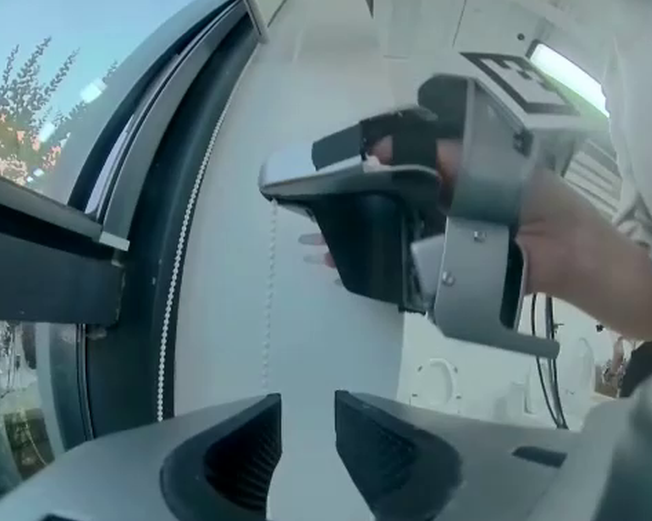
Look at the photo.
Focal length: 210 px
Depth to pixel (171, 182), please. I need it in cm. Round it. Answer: 19
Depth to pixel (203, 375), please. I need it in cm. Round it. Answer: 17
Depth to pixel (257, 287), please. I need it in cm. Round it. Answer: 19
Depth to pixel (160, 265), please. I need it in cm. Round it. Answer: 16
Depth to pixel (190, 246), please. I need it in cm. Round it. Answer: 20
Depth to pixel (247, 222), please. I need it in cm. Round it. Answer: 21
